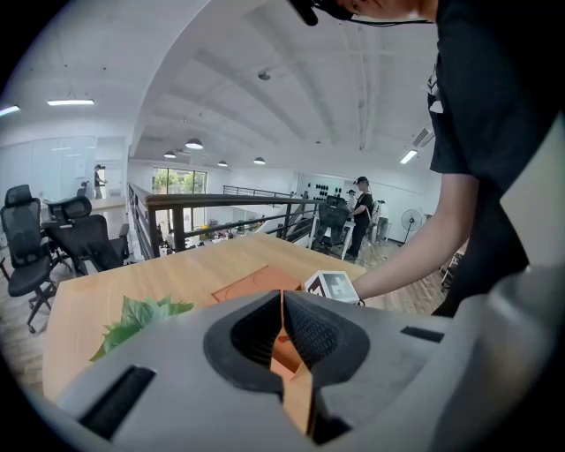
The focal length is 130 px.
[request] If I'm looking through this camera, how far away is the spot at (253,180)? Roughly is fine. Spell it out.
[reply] Six hundred sixty-one centimetres
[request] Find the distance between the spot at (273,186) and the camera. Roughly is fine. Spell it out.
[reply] Six hundred twenty-seven centimetres
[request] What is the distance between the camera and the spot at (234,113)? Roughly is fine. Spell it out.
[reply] Three hundred forty-six centimetres
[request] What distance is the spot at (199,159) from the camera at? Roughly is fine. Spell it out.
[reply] Five hundred forty centimetres
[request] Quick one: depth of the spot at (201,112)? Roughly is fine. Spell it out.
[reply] Three hundred six centimetres
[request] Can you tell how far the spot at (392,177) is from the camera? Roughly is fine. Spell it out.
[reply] Three hundred ninety-five centimetres
